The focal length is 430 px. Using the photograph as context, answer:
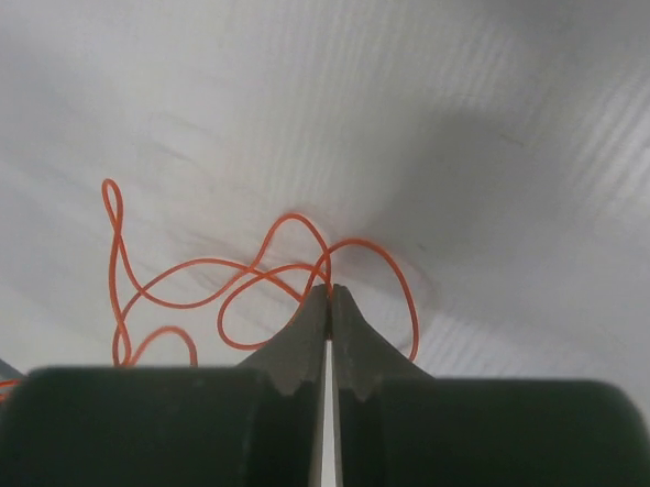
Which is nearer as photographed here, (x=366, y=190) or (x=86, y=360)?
(x=366, y=190)

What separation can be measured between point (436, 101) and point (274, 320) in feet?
0.360

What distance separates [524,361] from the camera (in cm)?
14.5

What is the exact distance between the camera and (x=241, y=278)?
0.184m

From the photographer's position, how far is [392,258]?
152 mm

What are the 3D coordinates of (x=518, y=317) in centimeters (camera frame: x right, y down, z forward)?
(6.4, 2.4, 14.0)

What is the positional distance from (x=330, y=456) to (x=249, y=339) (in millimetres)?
109

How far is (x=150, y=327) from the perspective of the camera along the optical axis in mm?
223

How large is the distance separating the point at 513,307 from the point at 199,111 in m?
0.132

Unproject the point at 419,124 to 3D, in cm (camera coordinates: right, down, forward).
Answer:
(2.9, -3.6, 13.1)

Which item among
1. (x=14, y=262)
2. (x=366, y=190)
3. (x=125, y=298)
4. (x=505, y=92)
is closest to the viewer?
(x=505, y=92)

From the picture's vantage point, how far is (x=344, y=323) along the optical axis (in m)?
0.107

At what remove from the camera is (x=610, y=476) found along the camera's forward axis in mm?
28

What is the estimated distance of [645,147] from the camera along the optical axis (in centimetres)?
11.0

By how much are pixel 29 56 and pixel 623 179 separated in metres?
0.230

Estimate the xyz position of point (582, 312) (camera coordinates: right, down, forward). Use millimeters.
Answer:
(81, 22, 132)

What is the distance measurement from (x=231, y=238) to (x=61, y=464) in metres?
0.151

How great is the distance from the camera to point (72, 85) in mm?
184

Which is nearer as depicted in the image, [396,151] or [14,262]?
[396,151]

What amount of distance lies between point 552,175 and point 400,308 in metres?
0.068

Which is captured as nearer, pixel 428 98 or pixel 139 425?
pixel 139 425

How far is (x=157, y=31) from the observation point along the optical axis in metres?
0.157

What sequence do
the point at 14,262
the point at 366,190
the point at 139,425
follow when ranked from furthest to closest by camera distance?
the point at 14,262
the point at 366,190
the point at 139,425
